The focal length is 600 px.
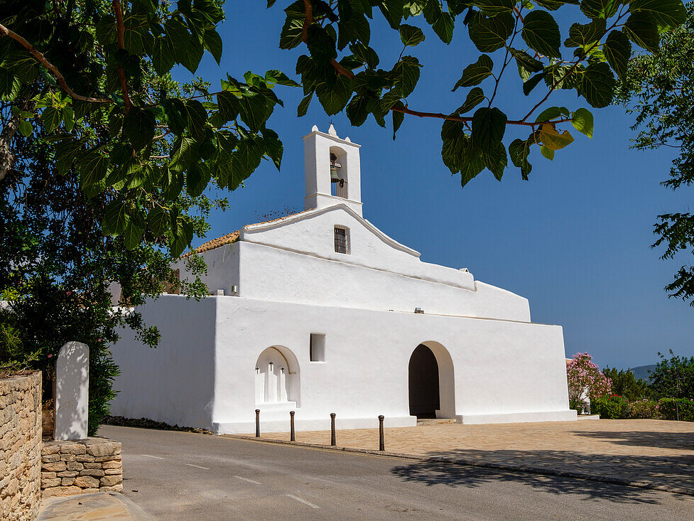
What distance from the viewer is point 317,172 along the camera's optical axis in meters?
21.3

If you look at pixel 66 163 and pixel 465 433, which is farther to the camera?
pixel 465 433

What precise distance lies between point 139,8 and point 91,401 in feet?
25.7

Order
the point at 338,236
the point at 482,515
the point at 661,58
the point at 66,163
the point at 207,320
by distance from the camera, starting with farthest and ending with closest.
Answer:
the point at 338,236
the point at 207,320
the point at 661,58
the point at 482,515
the point at 66,163

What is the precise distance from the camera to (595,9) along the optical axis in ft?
6.99

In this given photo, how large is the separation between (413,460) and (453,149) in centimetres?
1038

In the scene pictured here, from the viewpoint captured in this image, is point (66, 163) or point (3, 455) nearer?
point (66, 163)

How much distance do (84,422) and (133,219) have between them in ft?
19.2

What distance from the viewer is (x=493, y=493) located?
328 inches

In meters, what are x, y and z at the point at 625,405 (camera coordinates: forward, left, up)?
(25.33, -11.87, -6.18)

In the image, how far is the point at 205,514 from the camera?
23.3ft

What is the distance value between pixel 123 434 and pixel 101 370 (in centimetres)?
746

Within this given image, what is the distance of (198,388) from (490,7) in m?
16.7

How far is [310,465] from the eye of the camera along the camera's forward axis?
1088 centimetres

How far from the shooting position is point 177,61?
276 cm

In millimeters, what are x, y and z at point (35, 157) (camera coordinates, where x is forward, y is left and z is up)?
(11102, 5780, 1913)

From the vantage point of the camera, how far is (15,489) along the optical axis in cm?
591

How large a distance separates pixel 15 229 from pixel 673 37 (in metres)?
13.3

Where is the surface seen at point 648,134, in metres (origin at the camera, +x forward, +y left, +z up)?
(13.17, -6.69, 2.79)

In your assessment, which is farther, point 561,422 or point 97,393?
point 561,422

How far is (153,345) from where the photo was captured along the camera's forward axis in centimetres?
1169

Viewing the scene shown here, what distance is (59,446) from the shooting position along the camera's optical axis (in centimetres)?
785

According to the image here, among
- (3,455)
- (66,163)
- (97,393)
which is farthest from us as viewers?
(97,393)
